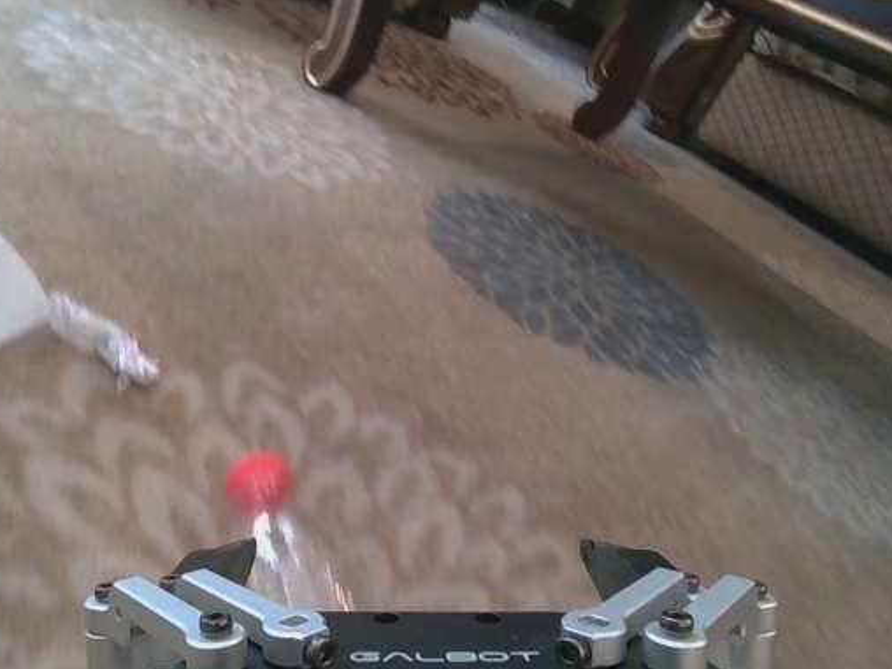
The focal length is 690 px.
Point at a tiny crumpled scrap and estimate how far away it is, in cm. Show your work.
Position in the image: (106, 338)
Edges: (88, 354), (115, 321)
Apparent size = √((115 − 88)² + (354 − 321)²) = 43 px
Actual size ≈ 2.5 cm
Distance = focal length × actual size / apparent size = 690 × 2.5 / 43 = 40.1 cm
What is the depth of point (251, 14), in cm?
115.4
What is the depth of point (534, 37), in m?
2.304
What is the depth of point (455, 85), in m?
1.307
